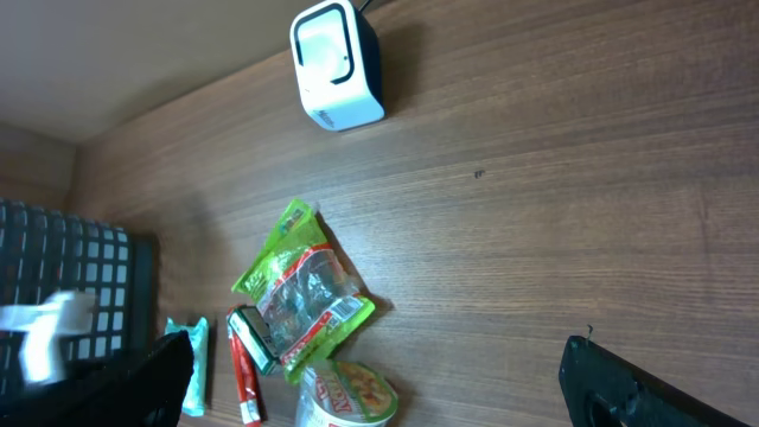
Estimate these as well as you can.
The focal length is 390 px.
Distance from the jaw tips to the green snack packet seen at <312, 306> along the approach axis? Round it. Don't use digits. Twenty-seven centimetres
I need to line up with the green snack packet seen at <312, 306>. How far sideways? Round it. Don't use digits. Left: seven centimetres
